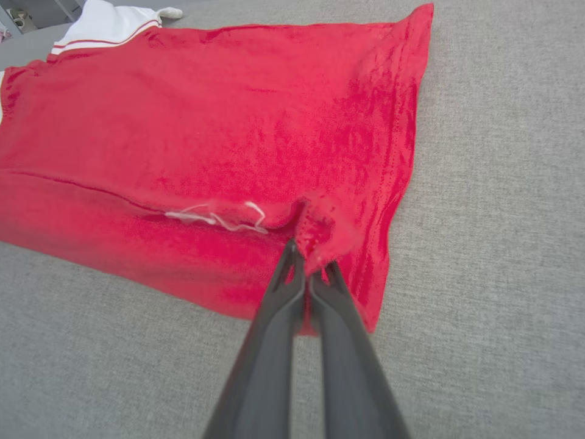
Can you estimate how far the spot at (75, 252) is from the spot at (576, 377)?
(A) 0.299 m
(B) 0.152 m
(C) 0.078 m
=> A
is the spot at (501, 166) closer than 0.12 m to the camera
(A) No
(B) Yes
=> A
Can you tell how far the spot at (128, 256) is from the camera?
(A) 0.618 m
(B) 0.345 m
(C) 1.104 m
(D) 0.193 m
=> D
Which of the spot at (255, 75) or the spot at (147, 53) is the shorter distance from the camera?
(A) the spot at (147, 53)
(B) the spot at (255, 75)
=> B
